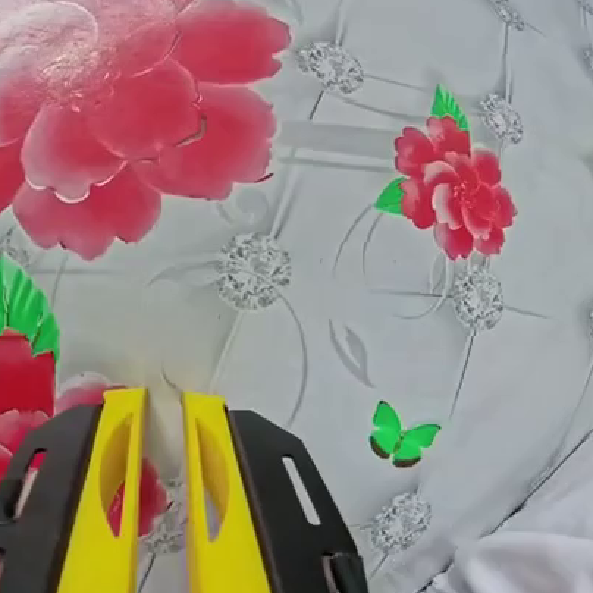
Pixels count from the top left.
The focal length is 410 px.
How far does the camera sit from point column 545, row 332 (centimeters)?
Close to 22.9 cm.

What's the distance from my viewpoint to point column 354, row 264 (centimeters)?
I'd say 19.0 cm.

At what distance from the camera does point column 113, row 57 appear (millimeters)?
161 mm or so.

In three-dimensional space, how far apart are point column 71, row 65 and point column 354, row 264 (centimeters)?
It comes to 15.4 cm.

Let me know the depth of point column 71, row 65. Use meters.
The depth is 0.155 m.

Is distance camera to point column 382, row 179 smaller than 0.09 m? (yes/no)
No.

